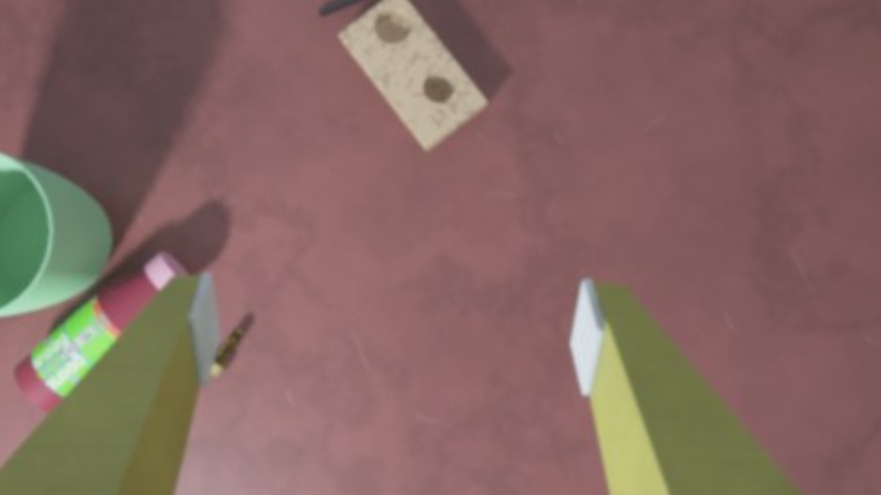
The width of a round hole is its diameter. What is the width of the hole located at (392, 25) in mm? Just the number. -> 24
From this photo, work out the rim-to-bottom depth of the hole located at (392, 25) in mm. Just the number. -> 9
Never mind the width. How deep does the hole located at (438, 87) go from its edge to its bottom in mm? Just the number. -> 13
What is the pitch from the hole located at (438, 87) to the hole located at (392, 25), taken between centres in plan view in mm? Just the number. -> 50
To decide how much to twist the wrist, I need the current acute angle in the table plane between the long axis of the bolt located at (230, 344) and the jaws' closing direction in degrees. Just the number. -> 57
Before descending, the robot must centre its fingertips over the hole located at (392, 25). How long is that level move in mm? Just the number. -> 167
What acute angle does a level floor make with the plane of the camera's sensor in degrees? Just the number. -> 2
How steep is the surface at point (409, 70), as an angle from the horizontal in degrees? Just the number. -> 0
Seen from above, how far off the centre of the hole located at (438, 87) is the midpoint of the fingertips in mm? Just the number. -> 126
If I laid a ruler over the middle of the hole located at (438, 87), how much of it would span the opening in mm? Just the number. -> 20
